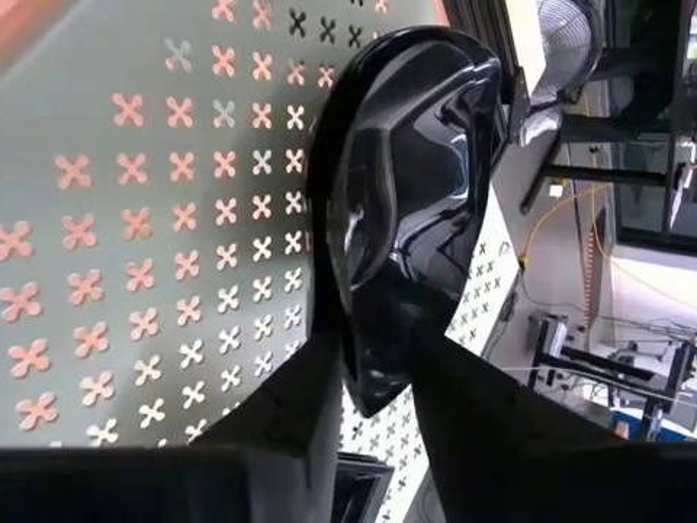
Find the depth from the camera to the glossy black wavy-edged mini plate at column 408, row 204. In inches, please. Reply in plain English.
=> Roughly 4.6 in.
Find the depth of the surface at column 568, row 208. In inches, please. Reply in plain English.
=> Roughly 139.4 in.
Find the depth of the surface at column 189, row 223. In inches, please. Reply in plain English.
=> Roughly 4.1 in.
